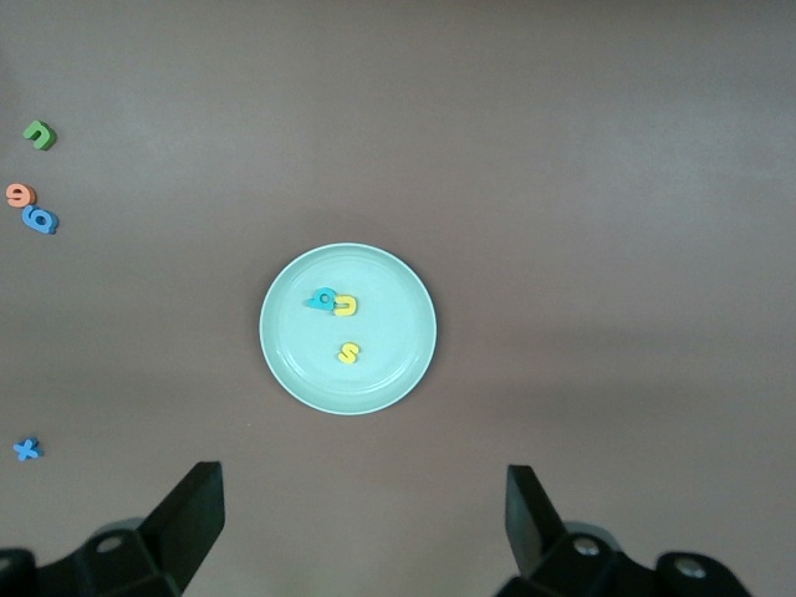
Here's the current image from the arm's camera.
(1) Need depth of the blue plate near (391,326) from the camera. Give it in inches. Round it.
Solution: 22
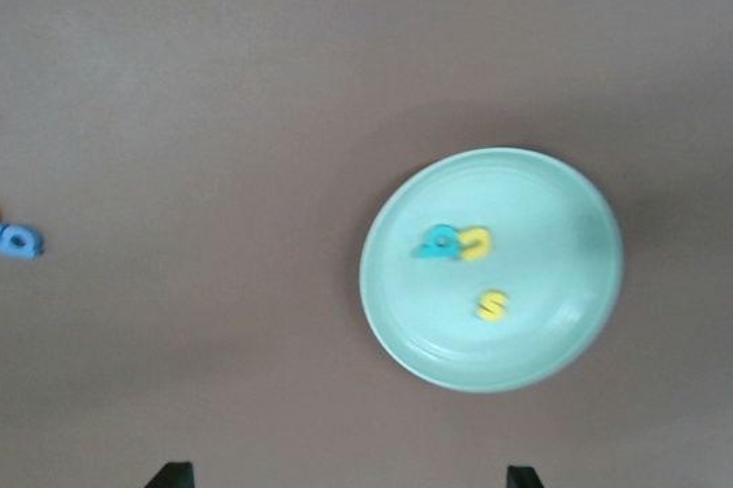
(2) Need depth of the blue plate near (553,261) from the camera. Give it in inches. Round it.
Solution: 17
